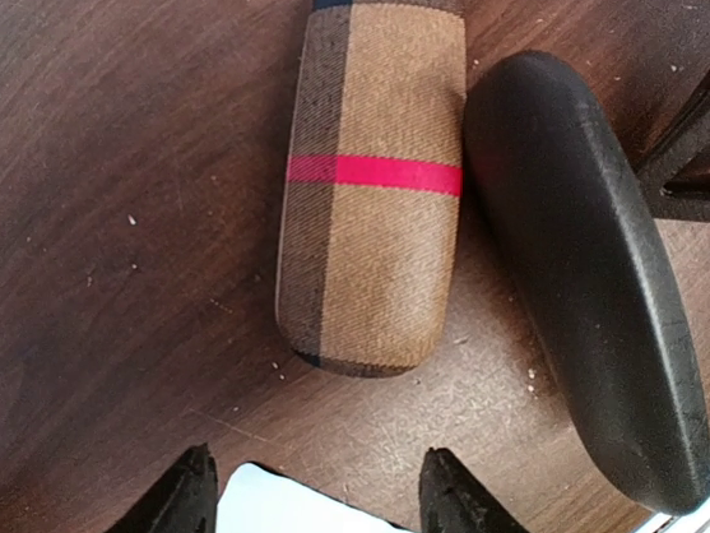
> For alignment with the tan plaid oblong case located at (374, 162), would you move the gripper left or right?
right
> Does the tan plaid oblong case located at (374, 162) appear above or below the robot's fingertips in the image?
above
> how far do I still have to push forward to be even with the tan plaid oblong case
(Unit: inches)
2.8
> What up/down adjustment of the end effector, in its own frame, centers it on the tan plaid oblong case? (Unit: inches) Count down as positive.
-2.2
